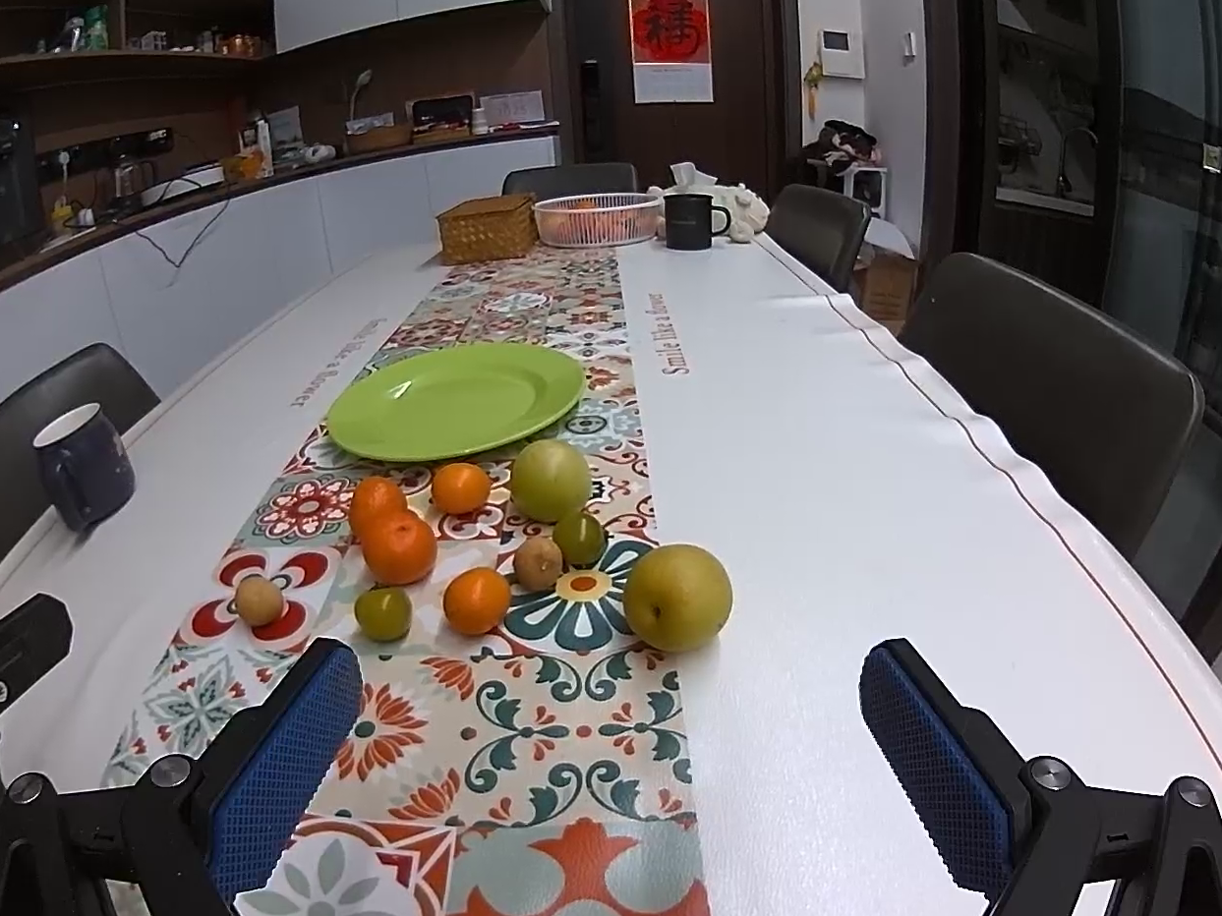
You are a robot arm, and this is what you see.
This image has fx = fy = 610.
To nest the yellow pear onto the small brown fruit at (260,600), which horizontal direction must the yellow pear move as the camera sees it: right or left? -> left
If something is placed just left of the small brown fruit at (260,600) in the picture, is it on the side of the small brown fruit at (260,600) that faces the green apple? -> no
